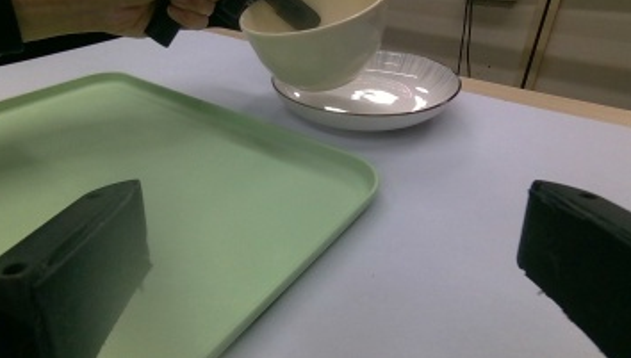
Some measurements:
The bowl @ 321,29 sits 27.0 centimeters from the camera.
Of the plate @ 384,95 and the point at 56,9, the lower depth value goes to the point at 56,9.
Of the two, the point at 195,40 and the point at 145,68, the farther is the point at 195,40.
Seen from the camera, the point at 341,122 lies at a depth of 32.1 centimeters.
The point at 341,105 lies at roughly 38.1 centimeters from the camera.
The point at 587,282 has a depth from the camera of 7.6 centimeters.
